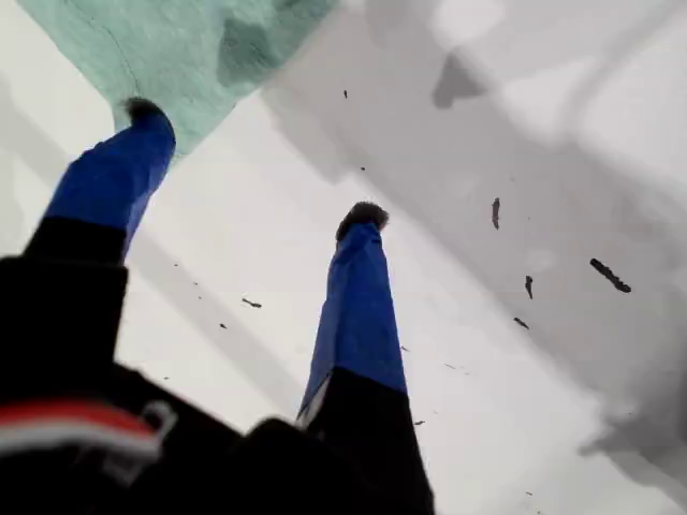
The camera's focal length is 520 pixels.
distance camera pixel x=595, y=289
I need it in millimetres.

162 millimetres

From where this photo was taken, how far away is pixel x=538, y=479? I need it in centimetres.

21.6 centimetres

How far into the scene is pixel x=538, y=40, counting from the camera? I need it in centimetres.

13.4 centimetres

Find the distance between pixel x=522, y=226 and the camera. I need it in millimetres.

161 millimetres

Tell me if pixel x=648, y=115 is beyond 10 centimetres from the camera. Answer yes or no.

yes

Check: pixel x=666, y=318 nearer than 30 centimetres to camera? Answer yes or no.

yes

